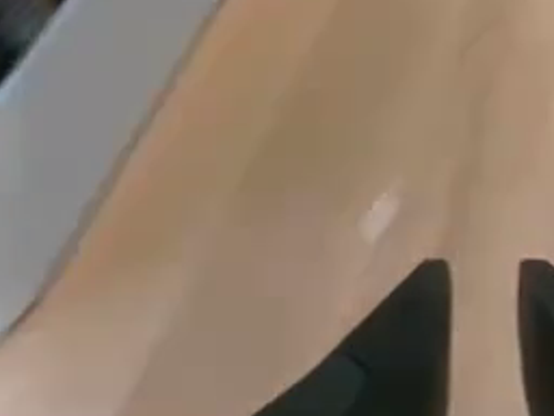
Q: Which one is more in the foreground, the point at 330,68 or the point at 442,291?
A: point at 442,291
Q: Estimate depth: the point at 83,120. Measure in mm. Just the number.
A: 206
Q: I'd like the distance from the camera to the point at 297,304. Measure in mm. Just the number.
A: 190
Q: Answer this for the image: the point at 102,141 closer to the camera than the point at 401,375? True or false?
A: False.
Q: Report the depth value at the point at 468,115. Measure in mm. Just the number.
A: 209
